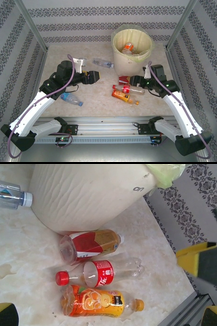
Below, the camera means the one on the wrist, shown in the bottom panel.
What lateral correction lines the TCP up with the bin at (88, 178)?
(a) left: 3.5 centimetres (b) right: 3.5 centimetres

a

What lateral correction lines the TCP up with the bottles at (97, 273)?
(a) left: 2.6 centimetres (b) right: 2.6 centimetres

a

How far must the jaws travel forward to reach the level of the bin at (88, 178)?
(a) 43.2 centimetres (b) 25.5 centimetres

b

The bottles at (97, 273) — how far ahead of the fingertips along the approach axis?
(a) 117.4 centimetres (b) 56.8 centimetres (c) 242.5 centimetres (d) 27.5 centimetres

d

